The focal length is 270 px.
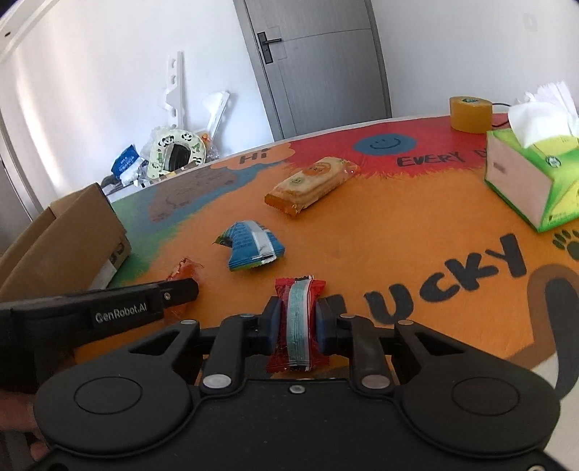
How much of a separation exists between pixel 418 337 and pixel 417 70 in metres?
1.496

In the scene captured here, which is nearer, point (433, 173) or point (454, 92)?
point (433, 173)

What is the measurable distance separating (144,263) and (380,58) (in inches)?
74.03

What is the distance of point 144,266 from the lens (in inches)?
10.53

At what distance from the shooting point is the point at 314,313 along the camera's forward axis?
0.123 metres

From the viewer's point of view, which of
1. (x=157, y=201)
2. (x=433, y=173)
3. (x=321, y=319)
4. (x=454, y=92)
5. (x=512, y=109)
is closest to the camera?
(x=321, y=319)

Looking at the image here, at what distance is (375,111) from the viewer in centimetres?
173.6

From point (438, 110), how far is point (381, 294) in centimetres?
127.6

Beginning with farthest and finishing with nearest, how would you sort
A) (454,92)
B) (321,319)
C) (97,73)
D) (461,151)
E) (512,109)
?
1. (97,73)
2. (454,92)
3. (461,151)
4. (512,109)
5. (321,319)

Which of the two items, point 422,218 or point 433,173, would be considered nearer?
point 422,218

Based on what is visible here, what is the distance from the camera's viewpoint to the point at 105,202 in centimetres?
25.0

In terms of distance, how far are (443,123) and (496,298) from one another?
384 millimetres

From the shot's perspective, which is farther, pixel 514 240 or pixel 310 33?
pixel 310 33

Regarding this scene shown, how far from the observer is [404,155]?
0.324m

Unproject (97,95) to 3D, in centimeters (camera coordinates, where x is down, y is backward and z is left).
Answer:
(-110.4, -143.6, 153.7)

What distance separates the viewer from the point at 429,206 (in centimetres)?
22.9

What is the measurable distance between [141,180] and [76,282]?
167.5 centimetres

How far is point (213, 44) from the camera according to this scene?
1372 mm

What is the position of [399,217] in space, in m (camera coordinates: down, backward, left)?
(-0.019, -0.228, -0.091)

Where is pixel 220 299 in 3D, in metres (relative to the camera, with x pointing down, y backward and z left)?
(0.047, -0.203, 0.060)

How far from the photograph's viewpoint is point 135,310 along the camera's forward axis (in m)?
0.118

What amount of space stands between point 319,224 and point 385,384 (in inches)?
7.83

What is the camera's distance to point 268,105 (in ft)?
5.479
